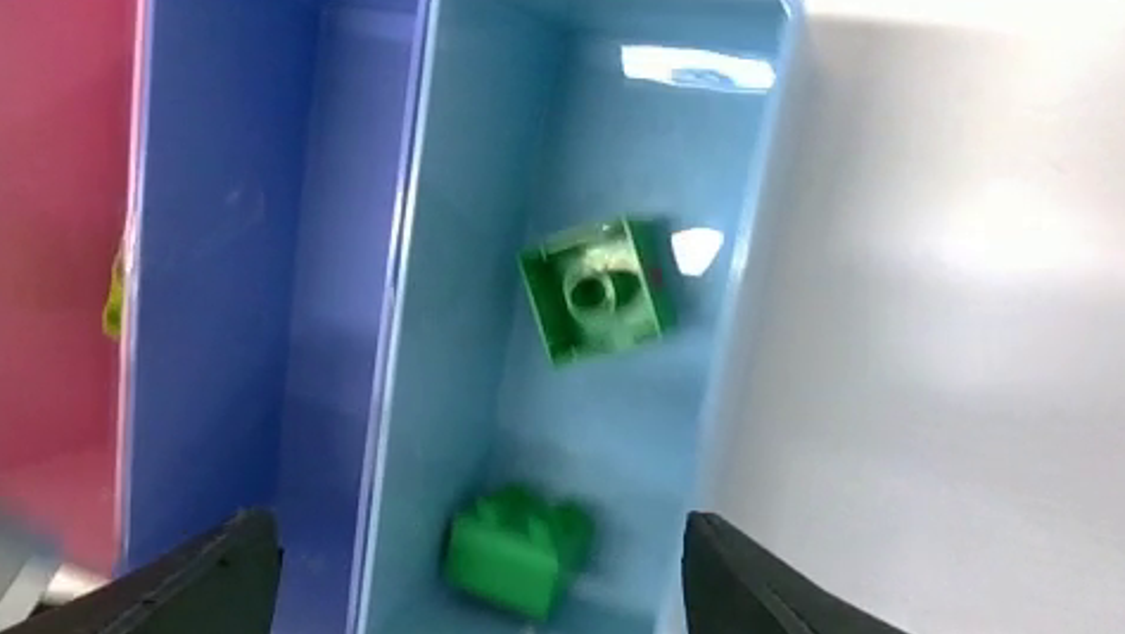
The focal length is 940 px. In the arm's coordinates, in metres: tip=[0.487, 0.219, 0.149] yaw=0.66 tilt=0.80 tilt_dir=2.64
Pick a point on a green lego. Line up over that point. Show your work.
Green lego: pixel (594, 279)
Going straight down, the gripper lands at: (662, 421)
Offset right in the picture ≈ -0.015 m
Offset up in the picture ≈ 0.039 m
Picture right, in the arm's axes = (cos(yaw), sin(yaw)) = (cos(0.66), sin(0.66)) = (0.790, 0.613)
Picture up, in the arm's axes = (-sin(yaw), cos(yaw)) = (-0.613, 0.790)
Move = offset right × picture right + offset up × picture up = -0.015 × (0.790, 0.613) + 0.039 × (-0.613, 0.790) = (-0.036, 0.022) m
Target = tip + move = (0.487, 0.219) + (-0.036, 0.022) = (0.451, 0.241) m
Distance to move = √((-0.036)² + 0.022²) = 0.042 m
Lined up already (within 0.02 m)? 0.042 ≥ 0.02, so no
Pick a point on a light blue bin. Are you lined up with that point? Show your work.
Light blue bin: pixel (589, 98)
Going straight down, the gripper lands at: (662, 421)
Offset right in the picture ≈ -0.020 m
Offset up in the picture ≈ 0.088 m
Picture right, in the arm's axes = (cos(yaw), sin(yaw)) = (cos(0.66), sin(0.66)) = (0.790, 0.613)
Picture up, in the arm's axes = (-sin(yaw), cos(yaw)) = (-0.613, 0.790)
Move = offset right × picture right + offset up × picture up = -0.020 × (0.790, 0.613) + 0.088 × (-0.613, 0.790) = (-0.070, 0.057) m
Target = tip + move = (0.487, 0.219) + (-0.070, 0.057) = (0.417, 0.276) m
Distance to move = √((-0.070)² + 0.057²) = 0.090 m
Lined up (within 0.02 m)? 0.090 ≥ 0.02, so no
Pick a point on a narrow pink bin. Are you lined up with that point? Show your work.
Narrow pink bin: pixel (34, 3)
Going straight down, the gripper lands at: (662, 421)
Offset right in the picture ≈ -0.175 m
Offset up in the picture ≈ 0.118 m
Picture right, in the arm's axes = (cos(yaw), sin(yaw)) = (cos(0.66), sin(0.66)) = (0.790, 0.613)
Picture up, in the arm's axes = (-sin(yaw), cos(yaw)) = (-0.613, 0.790)
Move = offset right × picture right + offset up × picture up = -0.175 × (0.790, 0.613) + 0.118 × (-0.613, 0.790) = (-0.211, -0.014) m
Target = tip + move = (0.487, 0.219) + (-0.211, -0.014) = (0.276, 0.205) m
Distance to move = √((-0.211)² + (-0.014)²) = 0.211 m
Lined up (within 0.02 m)? 0.211 ≥ 0.02, so no
